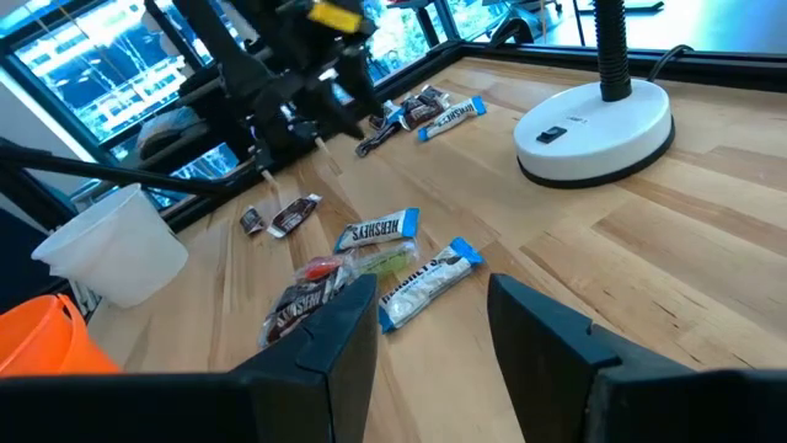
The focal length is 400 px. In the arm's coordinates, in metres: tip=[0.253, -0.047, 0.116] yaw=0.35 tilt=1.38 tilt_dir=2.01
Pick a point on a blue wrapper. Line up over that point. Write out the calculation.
Blue wrapper: pixel (378, 230)
Where the gripper would land: below the picture
Gap right in the picture ~ -0.091 m
Gap up in the picture ~ 0.238 m
Picture right, in the arm's axes = (cos(yaw), sin(yaw)) = (cos(0.35), sin(0.35)) = (0.939, 0.343)
Picture up, in the arm's axes = (-sin(yaw), cos(yaw)) = (-0.343, 0.939)
Move = gap right * picture right + gap up * picture up = -0.091 * (0.939, 0.343) + 0.238 * (-0.343, 0.939) = (-0.167, 0.192) m
Target = tip + move = (0.253, -0.047) + (-0.167, 0.192) = (0.086, 0.145) m
Distance to move = sqrt((-0.167)**2 + 0.192**2) = 0.254 m
Lined up before the move (within 0.02 m)? 0.254 >= 0.02, so no
